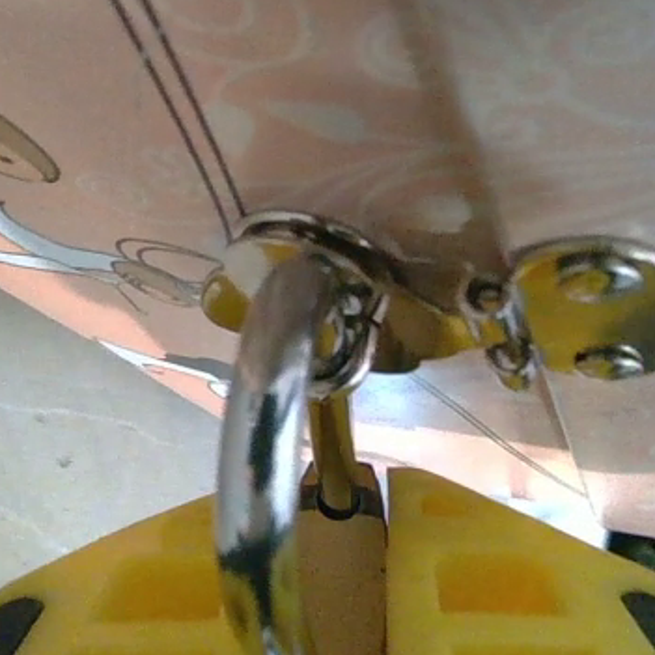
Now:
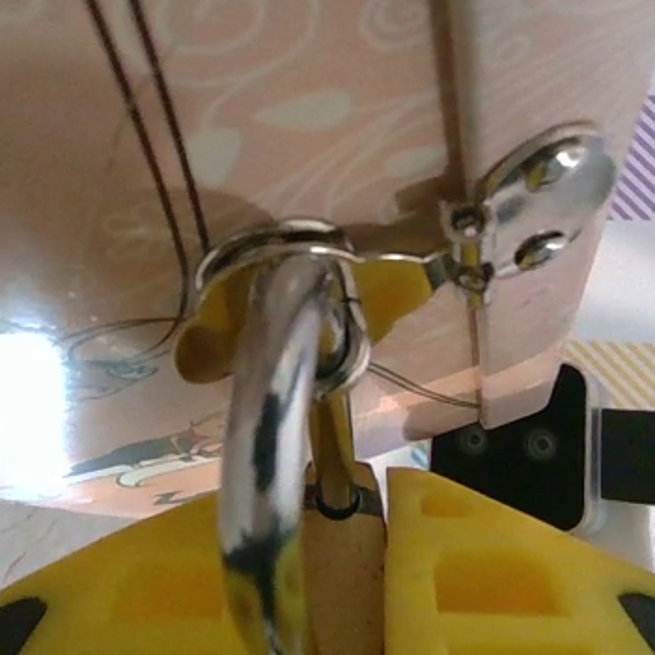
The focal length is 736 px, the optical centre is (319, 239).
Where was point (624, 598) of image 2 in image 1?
on the gripper
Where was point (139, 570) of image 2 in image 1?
on the gripper
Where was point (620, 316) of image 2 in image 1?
out of view
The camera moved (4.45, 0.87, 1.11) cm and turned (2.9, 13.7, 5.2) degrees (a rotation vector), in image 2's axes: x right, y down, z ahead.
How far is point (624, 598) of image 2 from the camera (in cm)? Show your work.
Same point in image 1: it moves with the camera, so can't triangulate
Depth ≈ 6.2 cm
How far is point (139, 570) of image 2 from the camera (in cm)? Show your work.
Same point in image 1: it moves with the camera, so can't triangulate
Depth ≈ 7.0 cm
